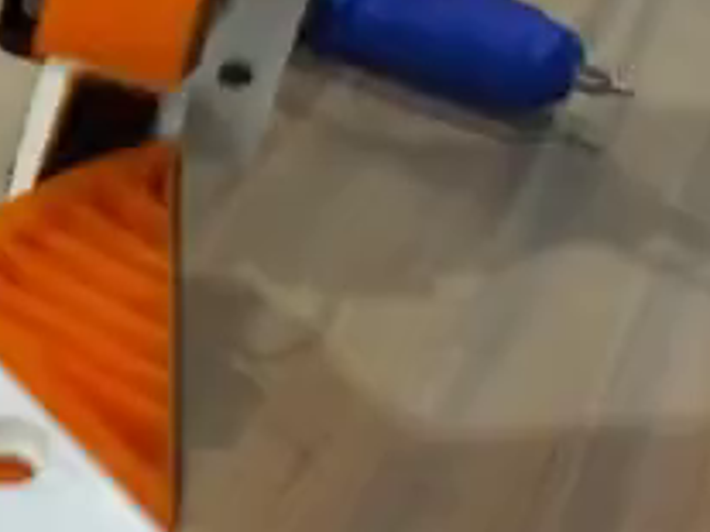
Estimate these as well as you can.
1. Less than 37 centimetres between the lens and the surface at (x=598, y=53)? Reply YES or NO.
NO.
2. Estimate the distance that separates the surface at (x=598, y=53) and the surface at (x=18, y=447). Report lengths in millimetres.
~518 millimetres
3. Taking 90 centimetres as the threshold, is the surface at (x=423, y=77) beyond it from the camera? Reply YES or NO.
NO.
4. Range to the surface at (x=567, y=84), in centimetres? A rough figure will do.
Roughly 53 centimetres.
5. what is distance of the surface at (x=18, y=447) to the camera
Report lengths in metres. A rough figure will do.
The depth is 0.11 metres.
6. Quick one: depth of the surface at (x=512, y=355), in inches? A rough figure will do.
I'd estimate 17 inches.
